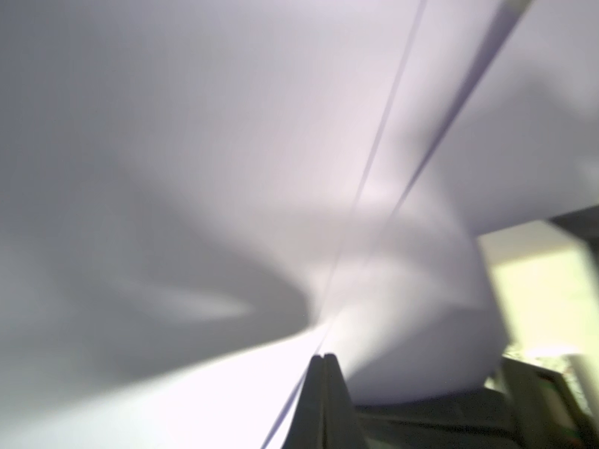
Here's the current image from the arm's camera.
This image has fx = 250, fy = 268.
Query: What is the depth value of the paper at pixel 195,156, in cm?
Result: Estimated at 6.7 cm.
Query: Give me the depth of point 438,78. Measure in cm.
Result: Its depth is about 6.6 cm.
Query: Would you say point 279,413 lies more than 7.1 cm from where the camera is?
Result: yes
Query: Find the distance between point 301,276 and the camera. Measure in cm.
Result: The camera is 8.7 cm from point 301,276.
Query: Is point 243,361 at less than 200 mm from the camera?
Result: yes
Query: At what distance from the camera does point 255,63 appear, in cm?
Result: The camera is 6.2 cm from point 255,63.
